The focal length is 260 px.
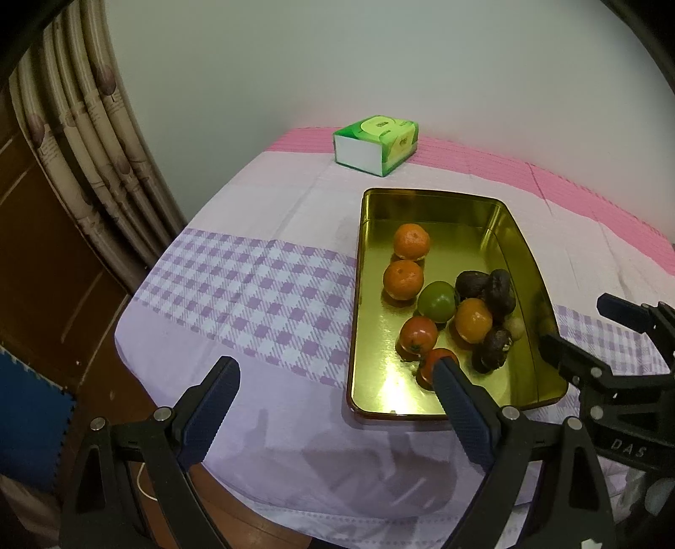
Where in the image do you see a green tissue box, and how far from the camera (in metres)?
(375, 144), 0.342 metres

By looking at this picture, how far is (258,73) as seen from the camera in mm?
452

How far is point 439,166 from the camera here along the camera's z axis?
398 millimetres

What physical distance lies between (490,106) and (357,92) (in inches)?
11.30

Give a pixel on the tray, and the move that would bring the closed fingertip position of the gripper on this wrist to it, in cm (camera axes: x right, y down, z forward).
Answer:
(455, 219), offset (15.0, -11.9, 16.4)

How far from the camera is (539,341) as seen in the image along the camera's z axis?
184 millimetres

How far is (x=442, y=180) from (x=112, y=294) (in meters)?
1.34

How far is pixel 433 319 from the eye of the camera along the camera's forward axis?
0.690ft

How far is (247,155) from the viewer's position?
0.67 m

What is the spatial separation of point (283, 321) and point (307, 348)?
0.04 m

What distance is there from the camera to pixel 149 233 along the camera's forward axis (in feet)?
2.86

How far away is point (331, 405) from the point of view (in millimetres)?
194

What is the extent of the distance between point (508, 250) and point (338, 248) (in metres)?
0.20

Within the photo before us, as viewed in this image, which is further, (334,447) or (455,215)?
(455,215)

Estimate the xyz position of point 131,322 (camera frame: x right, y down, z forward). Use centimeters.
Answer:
(-26.3, 4.6, 25.6)

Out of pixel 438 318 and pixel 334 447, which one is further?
pixel 438 318

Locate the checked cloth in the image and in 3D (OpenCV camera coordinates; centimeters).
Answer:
[253,287], at (-8.8, 0.1, 26.9)

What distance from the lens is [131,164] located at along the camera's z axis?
2.265 feet

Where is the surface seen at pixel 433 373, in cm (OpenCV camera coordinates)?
(4.3, 3.8, 10.5)

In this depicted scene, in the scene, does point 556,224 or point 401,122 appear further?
point 401,122
